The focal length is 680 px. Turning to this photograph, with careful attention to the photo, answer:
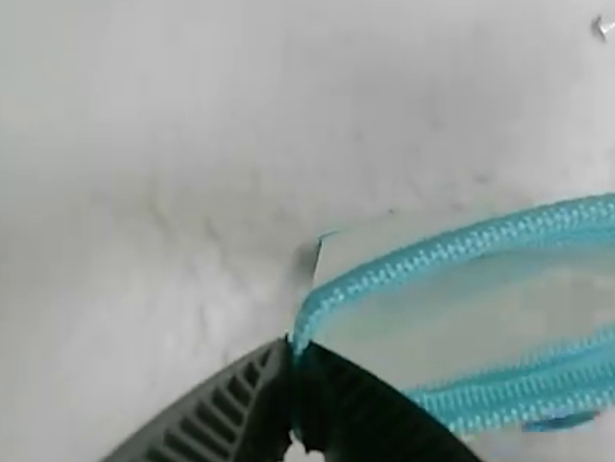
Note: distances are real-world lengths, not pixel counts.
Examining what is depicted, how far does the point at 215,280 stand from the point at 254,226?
0.098 feet

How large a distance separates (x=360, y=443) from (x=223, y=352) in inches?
8.11

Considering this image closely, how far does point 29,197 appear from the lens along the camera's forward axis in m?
0.312

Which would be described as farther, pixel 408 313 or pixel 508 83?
pixel 508 83

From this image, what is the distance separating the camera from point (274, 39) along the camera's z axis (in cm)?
32.1

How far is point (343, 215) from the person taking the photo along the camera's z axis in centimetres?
31.2

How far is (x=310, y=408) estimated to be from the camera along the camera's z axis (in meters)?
0.123

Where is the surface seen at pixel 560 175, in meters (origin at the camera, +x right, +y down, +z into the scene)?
(0.117, -0.026, 0.315)

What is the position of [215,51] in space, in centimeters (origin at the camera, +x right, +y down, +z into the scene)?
(-4.3, -8.4, 32.0)

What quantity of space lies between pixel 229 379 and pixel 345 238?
0.192m

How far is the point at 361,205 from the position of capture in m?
0.313

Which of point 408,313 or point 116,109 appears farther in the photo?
point 116,109

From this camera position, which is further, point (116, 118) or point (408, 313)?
point (116, 118)

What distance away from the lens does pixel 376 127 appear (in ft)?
1.040

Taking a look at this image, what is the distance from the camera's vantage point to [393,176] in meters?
0.314

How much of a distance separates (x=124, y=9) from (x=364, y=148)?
0.431ft

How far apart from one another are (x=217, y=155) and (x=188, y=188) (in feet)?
0.066

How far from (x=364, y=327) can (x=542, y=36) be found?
0.181 m

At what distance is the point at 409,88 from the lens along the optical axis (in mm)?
319

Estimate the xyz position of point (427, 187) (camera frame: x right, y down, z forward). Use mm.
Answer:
(55, -20, 314)

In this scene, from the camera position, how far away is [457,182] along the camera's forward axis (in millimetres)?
314
